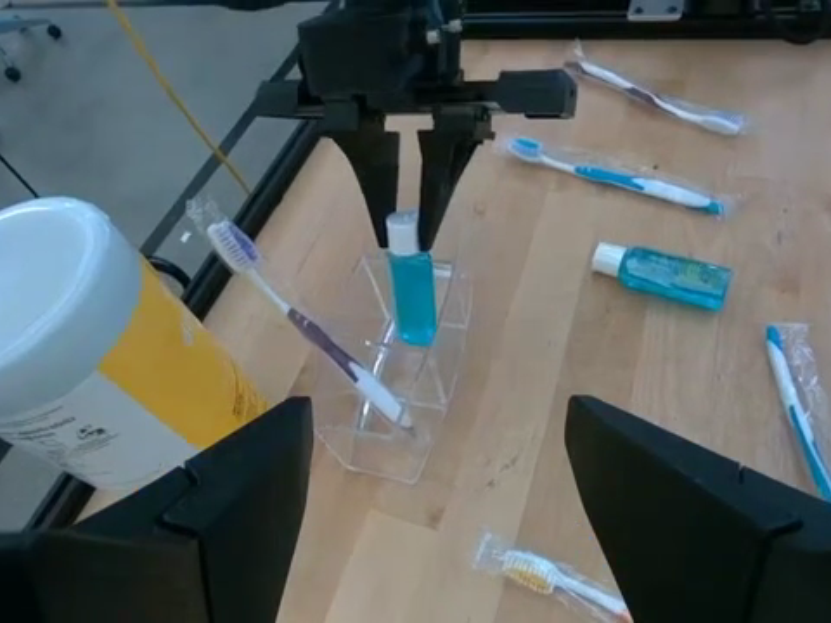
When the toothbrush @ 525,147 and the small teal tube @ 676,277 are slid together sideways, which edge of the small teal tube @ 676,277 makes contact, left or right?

left

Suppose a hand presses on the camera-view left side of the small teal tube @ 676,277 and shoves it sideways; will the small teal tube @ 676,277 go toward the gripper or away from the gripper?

away from the gripper

